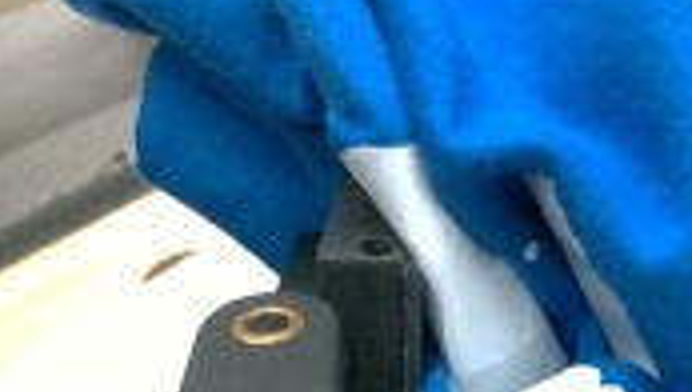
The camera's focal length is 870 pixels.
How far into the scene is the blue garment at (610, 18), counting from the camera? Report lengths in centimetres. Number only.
7.6
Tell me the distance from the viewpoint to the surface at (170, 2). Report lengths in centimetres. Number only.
10.2
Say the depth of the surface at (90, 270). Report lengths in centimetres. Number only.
53.6
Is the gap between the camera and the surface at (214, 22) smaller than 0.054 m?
No
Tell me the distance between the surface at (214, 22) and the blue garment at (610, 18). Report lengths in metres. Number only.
0.046
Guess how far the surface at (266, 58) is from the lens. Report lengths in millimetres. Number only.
100
